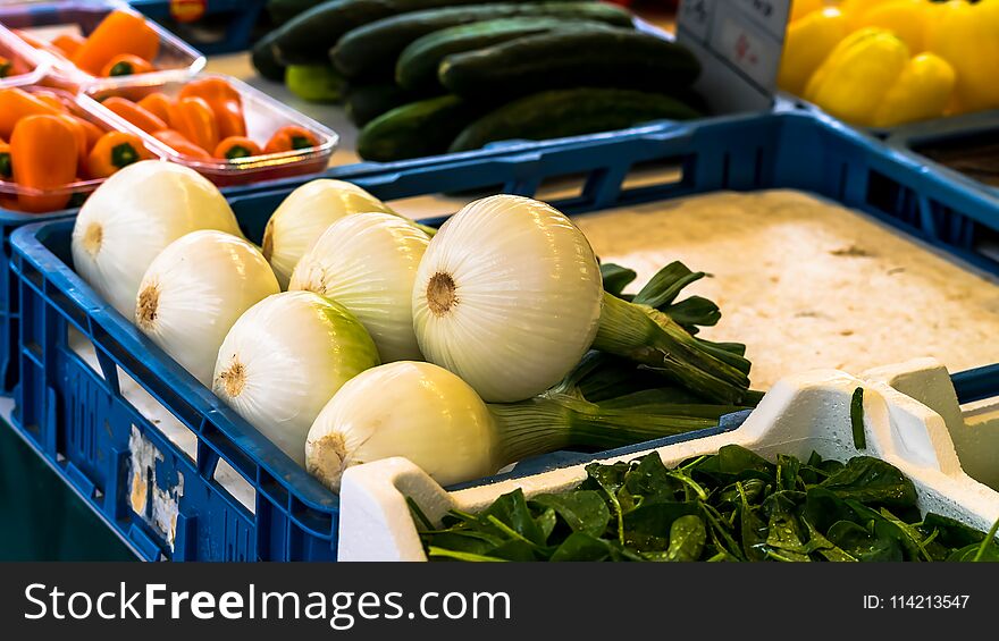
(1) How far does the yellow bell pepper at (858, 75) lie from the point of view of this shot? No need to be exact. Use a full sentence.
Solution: The distance from the camera to the yellow bell pepper at (858, 75) is 164 cm.
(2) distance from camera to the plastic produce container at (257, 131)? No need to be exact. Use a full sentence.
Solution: The estimated depth of the plastic produce container at (257, 131) from the camera is 157 cm.
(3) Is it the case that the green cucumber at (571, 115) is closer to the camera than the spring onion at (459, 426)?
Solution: No
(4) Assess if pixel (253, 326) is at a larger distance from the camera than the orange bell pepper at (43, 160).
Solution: No
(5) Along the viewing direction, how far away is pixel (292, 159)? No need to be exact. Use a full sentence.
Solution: The estimated depth of pixel (292, 159) from the camera is 145 cm.
